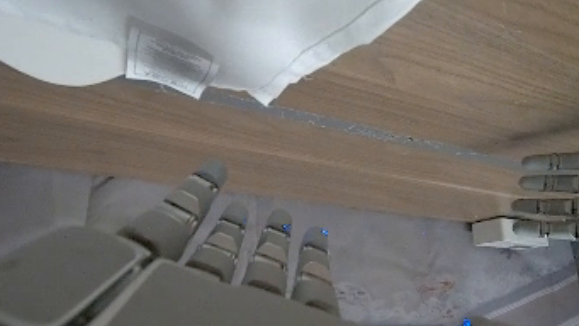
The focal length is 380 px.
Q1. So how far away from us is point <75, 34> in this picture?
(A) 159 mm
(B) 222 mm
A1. (B) 222 mm

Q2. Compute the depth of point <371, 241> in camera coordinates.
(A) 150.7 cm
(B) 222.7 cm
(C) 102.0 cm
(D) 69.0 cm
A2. (D) 69.0 cm

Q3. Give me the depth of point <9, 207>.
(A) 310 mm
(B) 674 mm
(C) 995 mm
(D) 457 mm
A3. (D) 457 mm

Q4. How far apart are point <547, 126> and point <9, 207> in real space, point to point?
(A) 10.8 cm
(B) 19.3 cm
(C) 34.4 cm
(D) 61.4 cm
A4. (D) 61.4 cm

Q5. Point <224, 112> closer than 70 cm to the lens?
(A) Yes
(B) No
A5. (A) Yes

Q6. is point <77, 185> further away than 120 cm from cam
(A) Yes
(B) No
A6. (B) No

